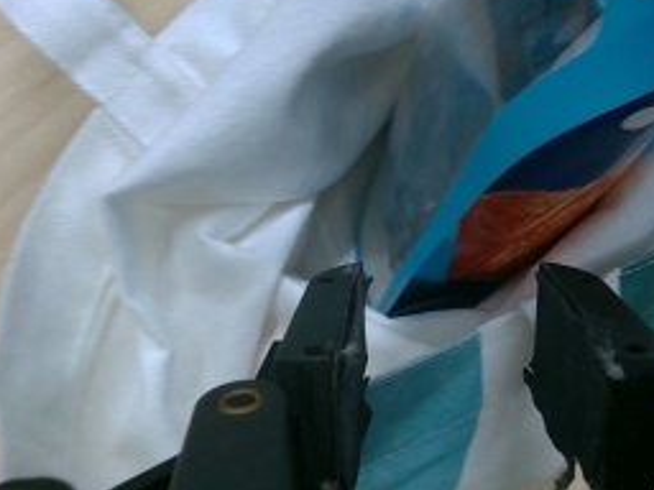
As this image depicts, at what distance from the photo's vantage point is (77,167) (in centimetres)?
21.3

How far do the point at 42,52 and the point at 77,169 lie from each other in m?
0.06

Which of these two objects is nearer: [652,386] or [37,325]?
[652,386]

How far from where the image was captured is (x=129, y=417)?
0.18 metres

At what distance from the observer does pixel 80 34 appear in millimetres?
233

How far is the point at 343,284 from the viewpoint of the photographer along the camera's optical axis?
3.73 inches

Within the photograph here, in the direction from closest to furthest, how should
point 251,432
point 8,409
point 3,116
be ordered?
point 251,432 < point 8,409 < point 3,116

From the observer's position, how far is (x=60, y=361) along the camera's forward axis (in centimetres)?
18.5

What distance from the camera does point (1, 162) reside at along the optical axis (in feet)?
0.70

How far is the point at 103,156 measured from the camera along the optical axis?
8.47 inches

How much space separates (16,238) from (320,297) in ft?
0.49

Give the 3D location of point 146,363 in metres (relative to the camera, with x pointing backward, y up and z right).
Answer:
(-0.181, -0.037, -0.055)

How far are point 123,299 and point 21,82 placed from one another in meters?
0.10

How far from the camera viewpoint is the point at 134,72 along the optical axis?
0.23 meters

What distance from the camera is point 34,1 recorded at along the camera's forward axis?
0.776 feet

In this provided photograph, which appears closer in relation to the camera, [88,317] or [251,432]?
[251,432]

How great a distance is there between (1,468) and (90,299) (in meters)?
0.05

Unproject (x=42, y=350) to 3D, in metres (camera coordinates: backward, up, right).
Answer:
(-0.186, -0.033, -0.088)

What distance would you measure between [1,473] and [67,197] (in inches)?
3.54

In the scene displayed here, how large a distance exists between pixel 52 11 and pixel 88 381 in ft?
0.48

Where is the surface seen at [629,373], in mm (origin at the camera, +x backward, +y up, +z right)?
(-65, -16, 39)

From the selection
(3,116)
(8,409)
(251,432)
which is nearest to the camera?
(251,432)

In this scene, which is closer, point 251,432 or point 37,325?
point 251,432
